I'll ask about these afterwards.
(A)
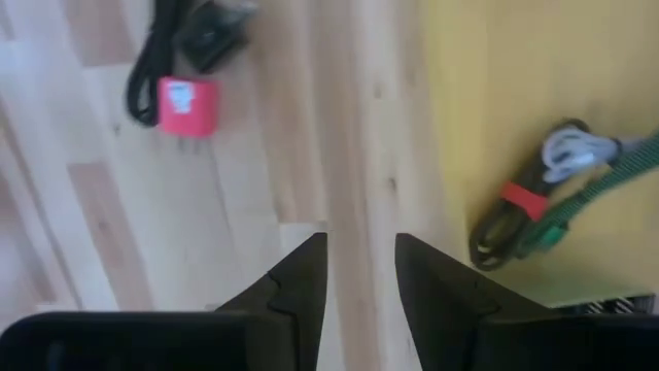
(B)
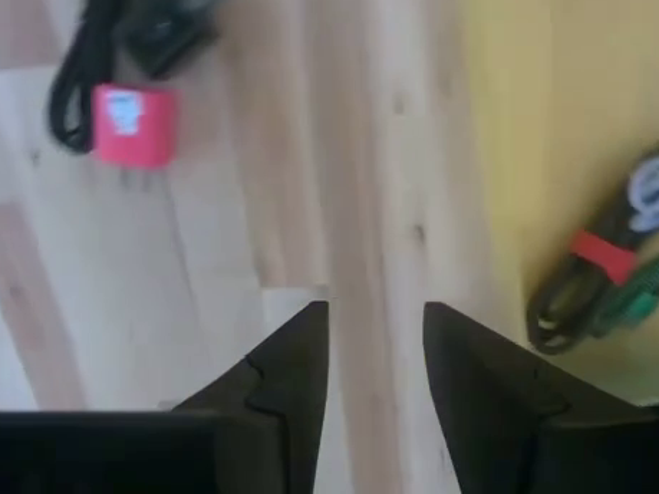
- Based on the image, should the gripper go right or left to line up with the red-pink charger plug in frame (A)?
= left
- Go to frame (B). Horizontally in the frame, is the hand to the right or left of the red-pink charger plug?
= right
